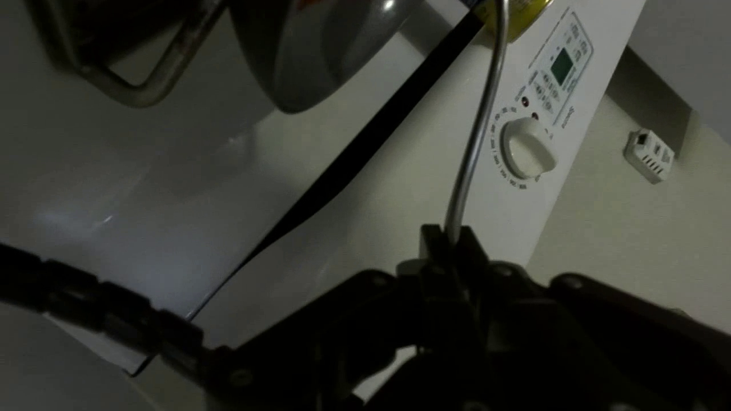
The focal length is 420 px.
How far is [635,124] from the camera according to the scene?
0.775 metres

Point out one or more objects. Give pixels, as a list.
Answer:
- spoon (478, 132)

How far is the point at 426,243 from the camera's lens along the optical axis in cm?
15.5

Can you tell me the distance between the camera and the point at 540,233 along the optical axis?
353 millimetres

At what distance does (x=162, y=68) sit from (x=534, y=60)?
0.331 m

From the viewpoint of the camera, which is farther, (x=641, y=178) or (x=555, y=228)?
(x=641, y=178)

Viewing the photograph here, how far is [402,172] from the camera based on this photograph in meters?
0.279

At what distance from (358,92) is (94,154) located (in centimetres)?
19.0

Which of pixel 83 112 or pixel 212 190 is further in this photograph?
pixel 212 190

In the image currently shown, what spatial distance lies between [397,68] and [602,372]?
325 mm

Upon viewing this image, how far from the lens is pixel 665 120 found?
816 millimetres

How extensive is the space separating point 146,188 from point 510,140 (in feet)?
0.850

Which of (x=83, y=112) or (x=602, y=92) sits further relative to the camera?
(x=602, y=92)

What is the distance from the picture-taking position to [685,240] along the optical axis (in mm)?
770

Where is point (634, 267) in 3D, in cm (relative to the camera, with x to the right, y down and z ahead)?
(44.2, 10.0, 70.0)

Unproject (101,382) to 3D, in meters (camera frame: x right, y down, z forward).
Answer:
(-0.142, 0.093, 0.223)

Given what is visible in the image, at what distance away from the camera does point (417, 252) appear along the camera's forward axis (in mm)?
274

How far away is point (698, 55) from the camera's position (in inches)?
25.55
